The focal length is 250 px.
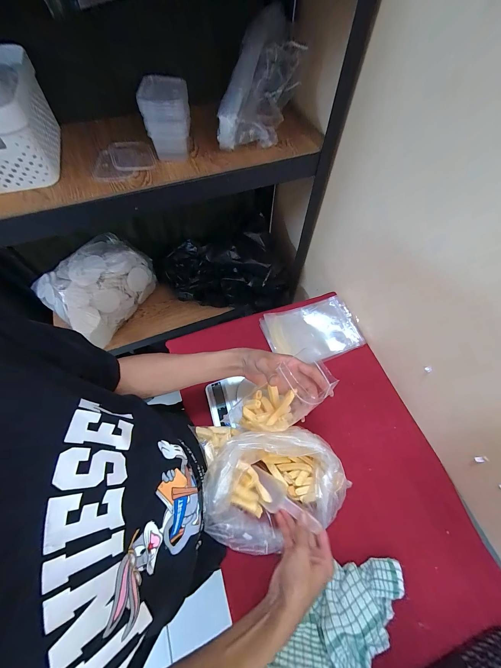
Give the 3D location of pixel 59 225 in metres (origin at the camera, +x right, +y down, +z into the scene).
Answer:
(-0.361, -0.206, 0.463)

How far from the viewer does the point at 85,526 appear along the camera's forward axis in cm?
21.4

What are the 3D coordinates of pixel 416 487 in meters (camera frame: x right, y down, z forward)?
(0.362, 0.336, 0.535)

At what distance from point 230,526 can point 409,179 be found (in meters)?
0.749

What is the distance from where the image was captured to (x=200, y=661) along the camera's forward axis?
0.307 metres

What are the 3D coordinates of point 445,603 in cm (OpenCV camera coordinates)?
(34.1, 47.1, 42.8)

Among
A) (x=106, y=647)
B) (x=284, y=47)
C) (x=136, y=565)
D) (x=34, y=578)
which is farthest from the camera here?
(x=284, y=47)

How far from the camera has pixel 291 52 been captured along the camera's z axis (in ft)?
1.666

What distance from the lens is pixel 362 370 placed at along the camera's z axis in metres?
0.624

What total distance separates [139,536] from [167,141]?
0.648 m

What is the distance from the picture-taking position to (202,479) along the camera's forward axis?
426 mm

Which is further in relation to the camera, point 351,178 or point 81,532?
point 351,178

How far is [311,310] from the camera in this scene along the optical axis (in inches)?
27.08

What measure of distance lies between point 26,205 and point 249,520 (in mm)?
701

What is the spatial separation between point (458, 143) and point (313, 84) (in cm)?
33.1

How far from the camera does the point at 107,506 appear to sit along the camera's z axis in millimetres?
243

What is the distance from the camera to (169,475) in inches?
13.43

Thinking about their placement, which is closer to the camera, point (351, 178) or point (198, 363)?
point (198, 363)

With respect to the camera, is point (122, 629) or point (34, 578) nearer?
point (34, 578)

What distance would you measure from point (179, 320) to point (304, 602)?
78.9 cm

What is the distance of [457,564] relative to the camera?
0.457 meters

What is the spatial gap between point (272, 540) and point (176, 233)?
2.835 ft

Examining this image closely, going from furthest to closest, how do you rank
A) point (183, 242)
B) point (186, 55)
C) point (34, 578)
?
1. point (183, 242)
2. point (186, 55)
3. point (34, 578)
